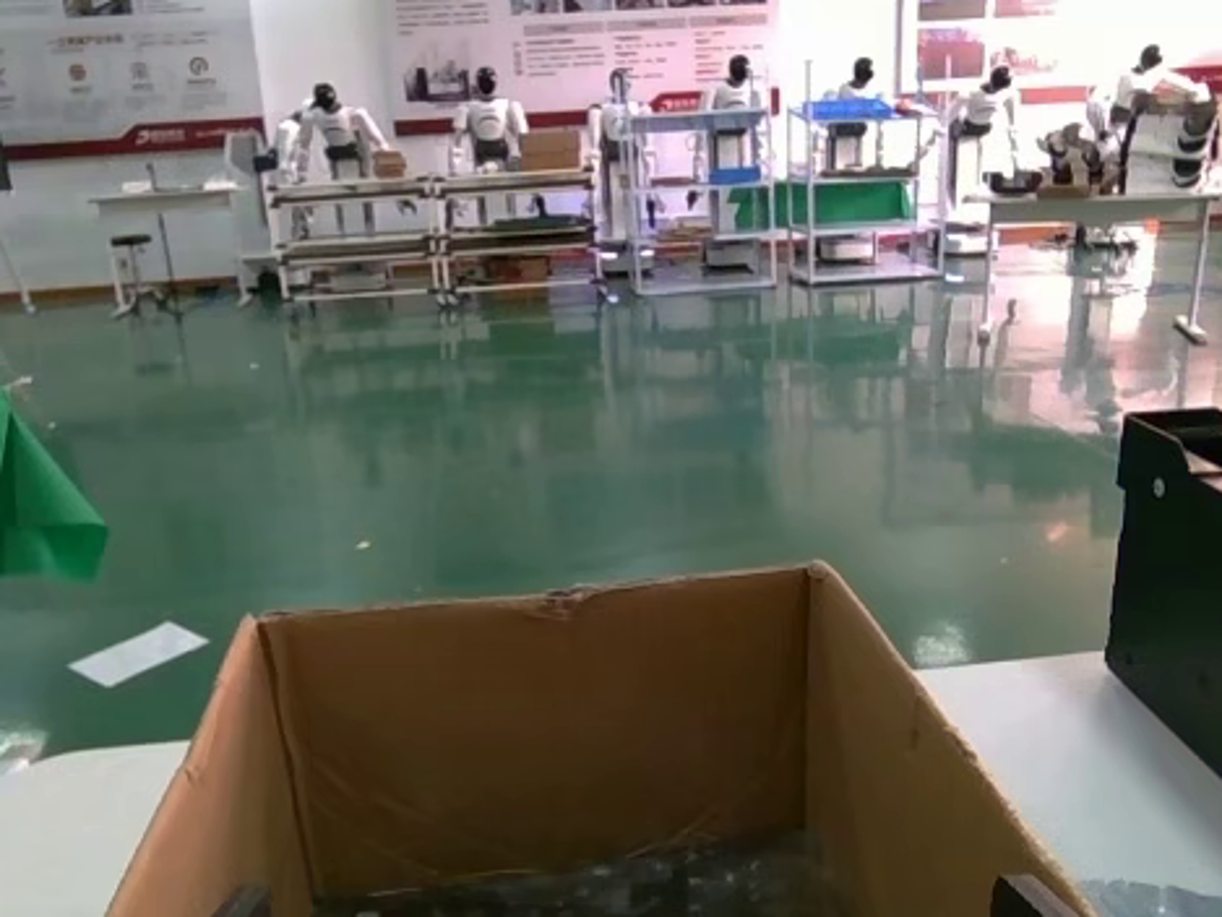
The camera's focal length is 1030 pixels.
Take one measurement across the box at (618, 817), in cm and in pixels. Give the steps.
Physical size ≈ 24.6 cm
Endpoints: (166, 798), (1030, 836)
Size in pixels = sqrt((1030 - 166)^2 + (836 - 798)^2) = 865 px
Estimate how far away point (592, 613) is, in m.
0.425
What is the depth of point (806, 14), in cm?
657.6
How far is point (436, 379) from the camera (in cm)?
483.3
